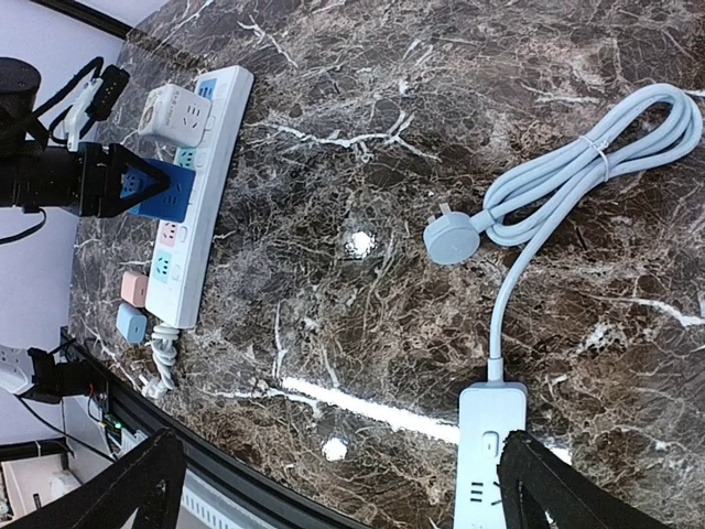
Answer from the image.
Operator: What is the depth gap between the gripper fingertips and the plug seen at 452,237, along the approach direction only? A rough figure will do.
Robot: roughly 0.16 m
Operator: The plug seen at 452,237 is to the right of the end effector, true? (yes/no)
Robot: yes
